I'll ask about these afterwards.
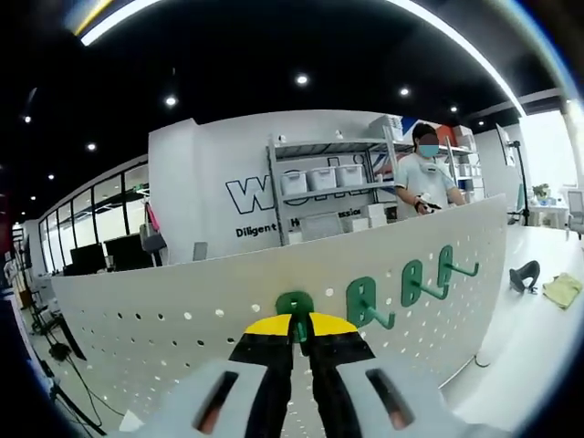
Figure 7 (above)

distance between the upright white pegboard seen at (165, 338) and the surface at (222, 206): 8.0 feet
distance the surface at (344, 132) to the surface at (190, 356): 10.1 feet
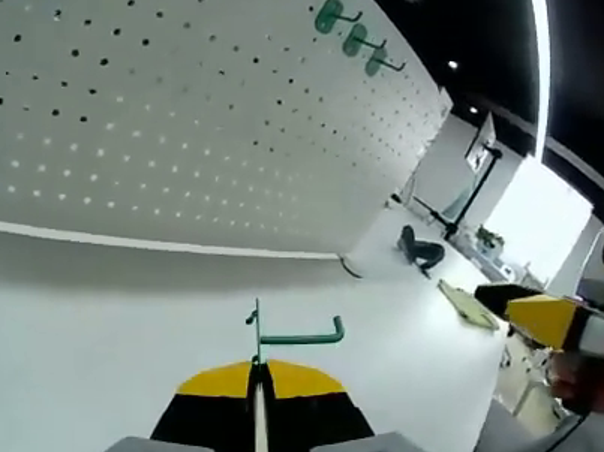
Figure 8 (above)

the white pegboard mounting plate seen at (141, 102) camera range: 0.7 feet
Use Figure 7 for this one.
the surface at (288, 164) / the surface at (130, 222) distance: 9.7 feet
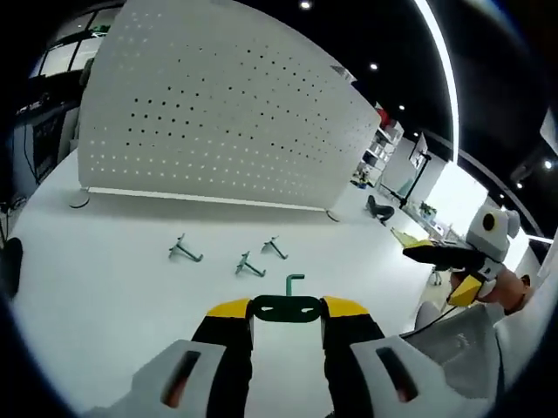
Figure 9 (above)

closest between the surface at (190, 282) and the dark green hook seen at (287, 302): the dark green hook seen at (287, 302)
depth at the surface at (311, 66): 0.9 feet
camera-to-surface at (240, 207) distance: 1.3 feet
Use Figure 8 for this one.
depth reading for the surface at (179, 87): 0.8 feet
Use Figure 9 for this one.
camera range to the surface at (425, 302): 2.6 feet
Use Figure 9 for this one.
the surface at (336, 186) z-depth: 1.9 feet
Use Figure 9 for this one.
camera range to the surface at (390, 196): 6.9 feet
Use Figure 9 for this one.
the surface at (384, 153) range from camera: 13.6 feet
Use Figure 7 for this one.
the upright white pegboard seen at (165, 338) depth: 0.4 feet
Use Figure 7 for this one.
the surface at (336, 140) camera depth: 6.8 feet
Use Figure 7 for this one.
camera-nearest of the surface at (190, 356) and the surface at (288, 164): the surface at (190, 356)
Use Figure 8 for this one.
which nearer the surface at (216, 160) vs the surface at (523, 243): the surface at (216, 160)
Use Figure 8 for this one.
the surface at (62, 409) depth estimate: 0.4 feet
